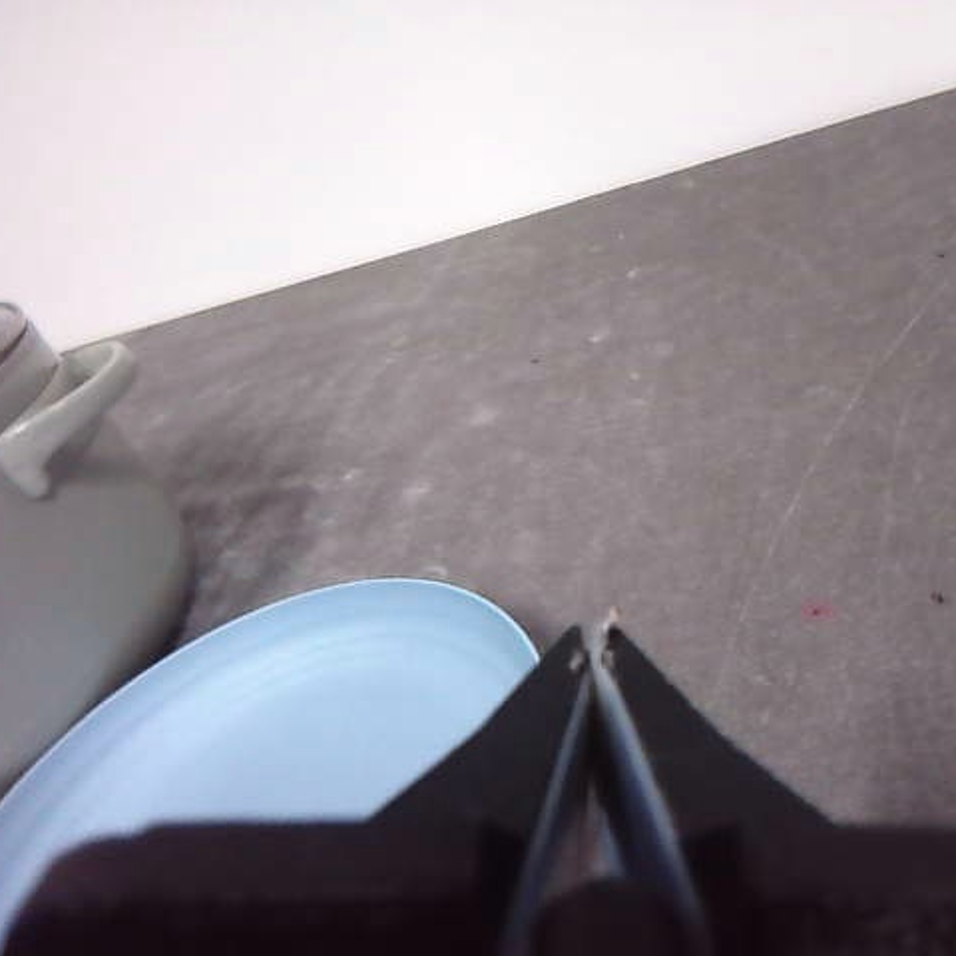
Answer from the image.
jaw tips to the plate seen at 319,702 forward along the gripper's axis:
158 millimeters
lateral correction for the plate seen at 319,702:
left
